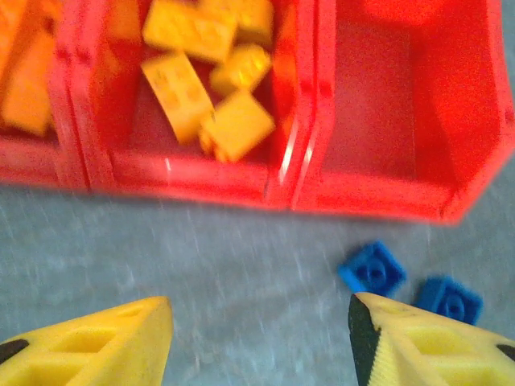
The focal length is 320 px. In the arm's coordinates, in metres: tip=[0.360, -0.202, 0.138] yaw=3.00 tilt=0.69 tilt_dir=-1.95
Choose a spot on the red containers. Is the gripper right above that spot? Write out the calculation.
Red containers: pixel (202, 182)
Spot straight below the gripper: (224, 284)
Gap right in the image: about -0.017 m
Gap up in the image: about 0.062 m
Image right, in the arm's axes = (cos(yaw), sin(yaw)) = (cos(3.00), sin(3.00)) = (-0.990, 0.141)
Image up, in the arm's axes = (-sin(yaw), cos(yaw)) = (-0.141, -0.990)
Move = gap right * image right + gap up * image up = -0.017 * (-0.990, 0.141) + 0.062 * (-0.141, -0.990) = (0.008, -0.064) m
New position = tip + move = (0.360, -0.202) + (0.008, -0.064) = (0.368, -0.266) m
Distance to move = sqrt(0.008^2 + (-0.064)^2) = 0.064 m
Lined up (within 0.02 m)? 0.064 >= 0.02, so no
